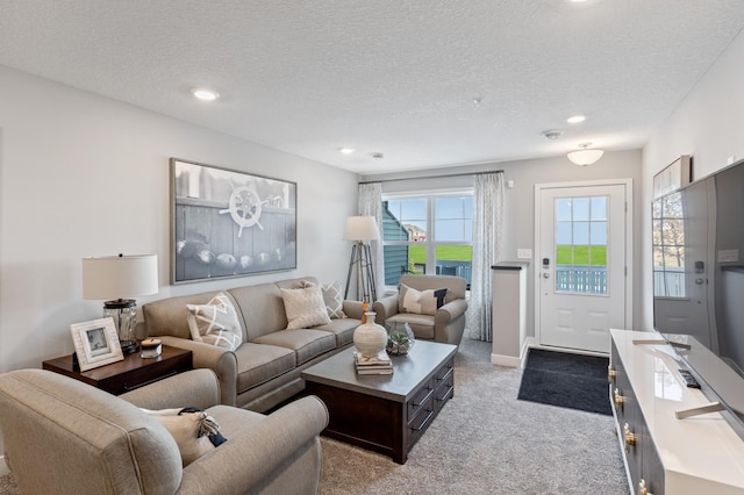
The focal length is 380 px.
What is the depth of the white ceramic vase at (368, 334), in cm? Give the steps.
Opposite edges: (370, 311), (370, 358)
Physical span: about 32.8 cm
Apparent span = 358 - 311 = 47 px
Distance = focal length * physical span / apparent span = 380 * 32.8 / 47 = 265.2 cm
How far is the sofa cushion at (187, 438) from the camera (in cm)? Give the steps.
Opposite edges: (141, 408), (184, 467)
Physical span: about 26.4 cm
Apparent span = sqrt((184 - 141)^2 + (467 - 408)^2) = 73 px
Distance = focal length * physical span / apparent span = 380 * 26.4 / 73 = 137.4 cm
